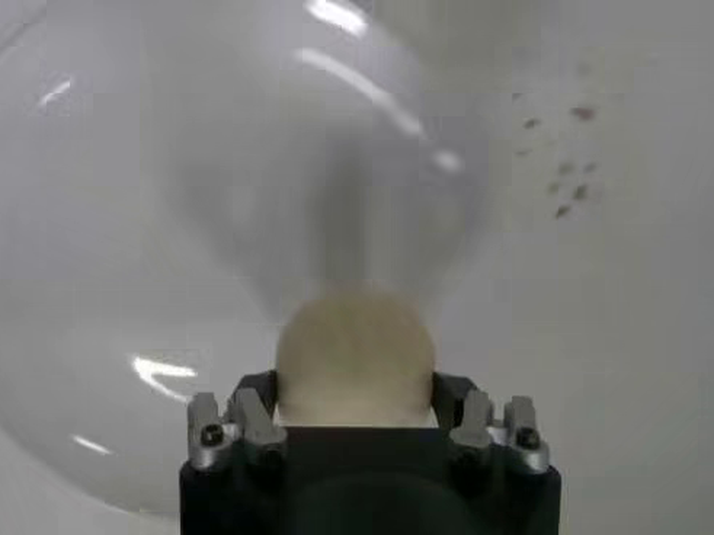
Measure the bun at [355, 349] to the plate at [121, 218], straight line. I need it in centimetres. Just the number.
16.5
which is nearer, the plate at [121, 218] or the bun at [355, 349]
bun
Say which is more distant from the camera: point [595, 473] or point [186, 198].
point [595, 473]
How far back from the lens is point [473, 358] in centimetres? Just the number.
33.1
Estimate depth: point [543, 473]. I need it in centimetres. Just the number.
15.4
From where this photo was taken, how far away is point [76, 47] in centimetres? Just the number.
26.1
